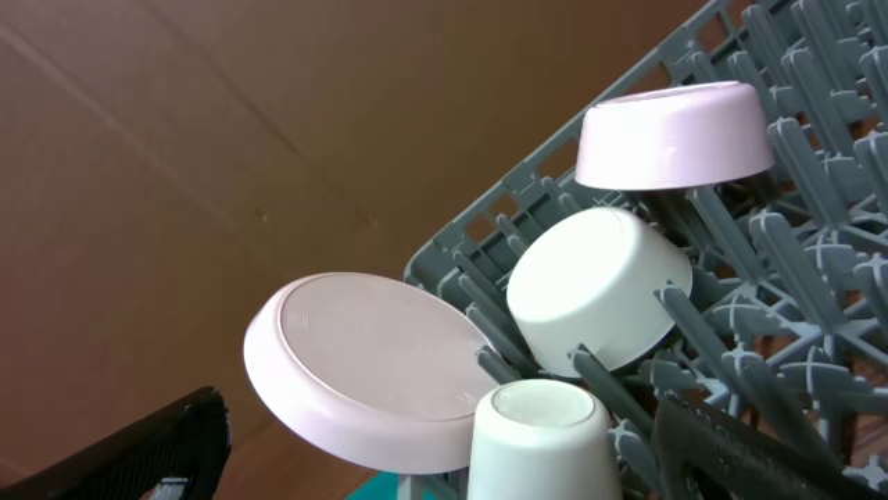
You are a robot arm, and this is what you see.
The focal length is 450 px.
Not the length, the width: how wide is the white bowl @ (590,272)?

Around 10.3 cm, I'd say.

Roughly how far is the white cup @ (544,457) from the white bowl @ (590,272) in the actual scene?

It comes to 11.8 cm.

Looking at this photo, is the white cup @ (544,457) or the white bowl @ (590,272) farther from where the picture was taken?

It would be the white bowl.

